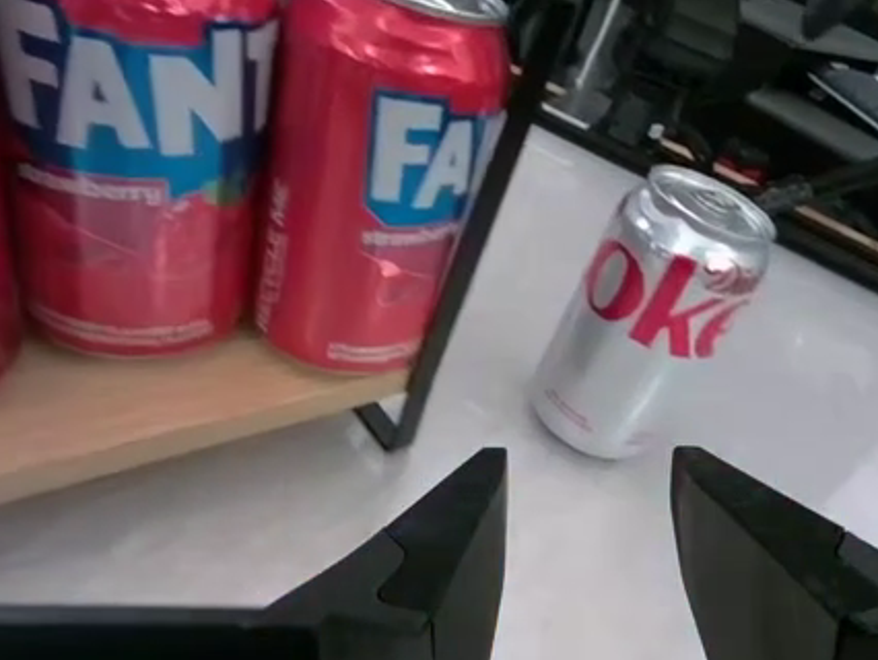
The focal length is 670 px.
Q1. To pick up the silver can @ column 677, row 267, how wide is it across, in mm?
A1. The silver can @ column 677, row 267: about 62mm.

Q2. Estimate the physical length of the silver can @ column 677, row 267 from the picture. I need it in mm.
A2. 130mm or so.

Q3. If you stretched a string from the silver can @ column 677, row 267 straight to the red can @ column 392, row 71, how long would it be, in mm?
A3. Around 130mm, point to point.

